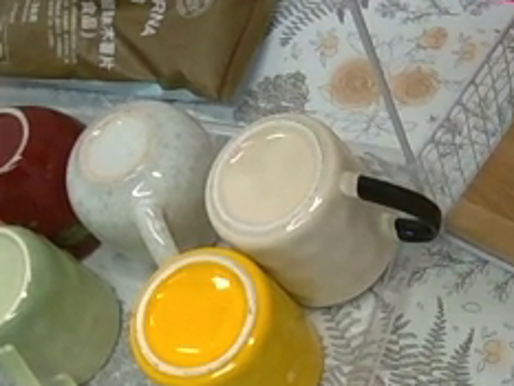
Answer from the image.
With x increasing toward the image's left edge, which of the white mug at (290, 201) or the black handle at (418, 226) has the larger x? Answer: the white mug
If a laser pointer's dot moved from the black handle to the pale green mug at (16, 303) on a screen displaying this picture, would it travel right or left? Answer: left
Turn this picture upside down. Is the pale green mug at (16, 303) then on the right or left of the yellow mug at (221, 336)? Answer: right
